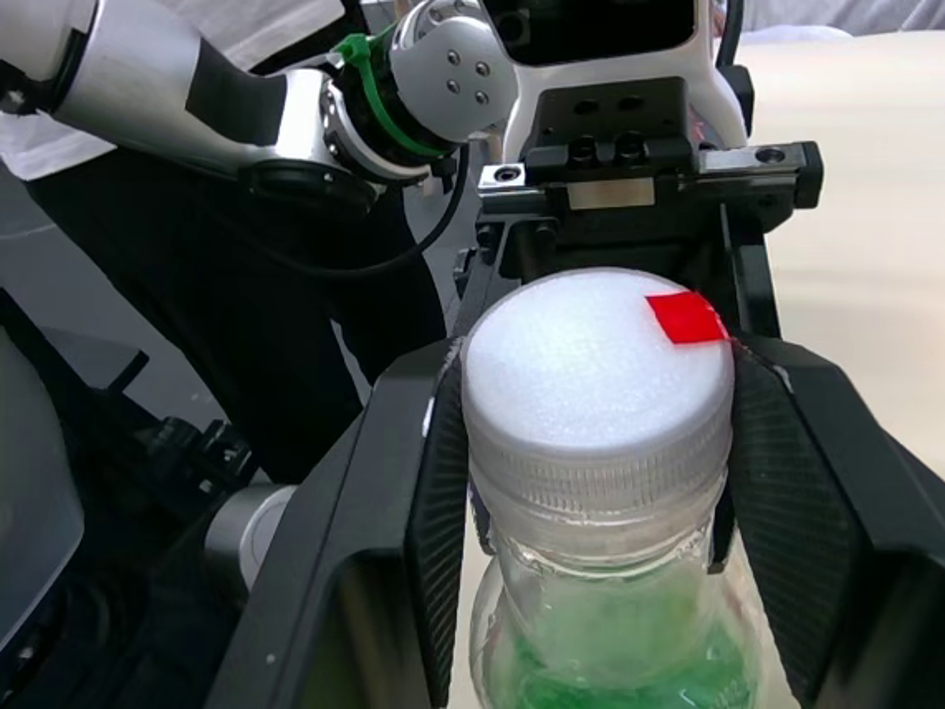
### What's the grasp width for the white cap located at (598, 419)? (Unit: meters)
Around 0.034 meters, I'd say.

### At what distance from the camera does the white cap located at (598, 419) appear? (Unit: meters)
Around 0.078 meters.

